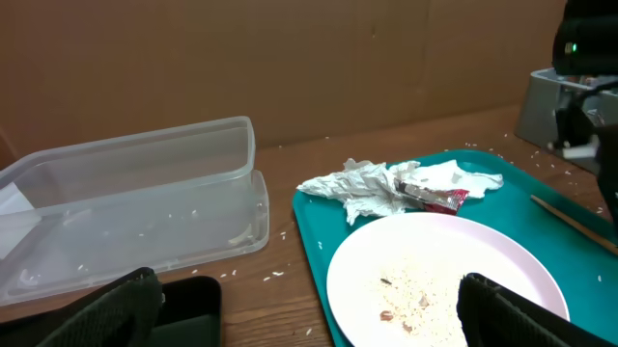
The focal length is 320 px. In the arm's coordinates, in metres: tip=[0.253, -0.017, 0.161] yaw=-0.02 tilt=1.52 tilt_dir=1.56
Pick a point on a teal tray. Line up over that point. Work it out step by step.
Teal tray: pixel (574, 258)
Spot straight below the gripper: below the picture
Gap right in the picture ≈ 0.236 m
Gap up in the picture ≈ 0.155 m
Picture right, in the arm's axes = (cos(yaw), sin(yaw)) = (cos(-0.02), sin(-0.02)) = (1.000, -0.020)
Picture up, in the arm's axes = (-sin(yaw), cos(yaw)) = (0.020, 1.000)
Move = gap right × picture right + gap up × picture up = 0.236 × (1.000, -0.020) + 0.155 × (0.020, 1.000) = (0.239, 0.150) m
Target = tip + move = (0.253, -0.017) + (0.239, 0.150) = (0.492, 0.133) m
Length of the move = √(0.239² + 0.150²) = 0.282 m
Already lined up (within 0.02 m)? 0.282 ≥ 0.02, so no
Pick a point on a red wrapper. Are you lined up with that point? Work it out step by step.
Red wrapper: pixel (442, 201)
Spot straight below the gripper: below the picture
Gap right in the picture ≈ 0.132 m
Gap up in the picture ≈ 0.218 m
Picture right, in the arm's axes = (cos(yaw), sin(yaw)) = (cos(-0.02), sin(-0.02)) = (1.000, -0.020)
Picture up, in the arm's axes = (-sin(yaw), cos(yaw)) = (0.020, 1.000)
Move = gap right × picture right + gap up × picture up = 0.132 × (1.000, -0.020) + 0.218 × (0.020, 1.000) = (0.136, 0.215) m
Target = tip + move = (0.253, -0.017) + (0.136, 0.215) = (0.389, 0.198) m
Length of the move = √(0.136² + 0.215²) = 0.254 m
Lined up (within 0.02 m)? 0.254 ≥ 0.02, so no
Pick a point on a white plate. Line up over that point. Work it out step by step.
White plate: pixel (458, 239)
Spot straight below the gripper: below the picture
Gap right in the picture ≈ 0.135 m
Gap up in the picture ≈ 0.180 m
Picture right, in the arm's axes = (cos(yaw), sin(yaw)) = (cos(-0.02), sin(-0.02)) = (1.000, -0.020)
Picture up, in the arm's axes = (-sin(yaw), cos(yaw)) = (0.020, 1.000)
Move = gap right × picture right + gap up × picture up = 0.135 × (1.000, -0.020) + 0.180 × (0.020, 1.000) = (0.139, 0.177) m
Target = tip + move = (0.253, -0.017) + (0.139, 0.177) = (0.392, 0.160) m
Length of the move = √(0.139² + 0.177²) = 0.225 m
Already lined up (within 0.02 m)? 0.225 ≥ 0.02, so no
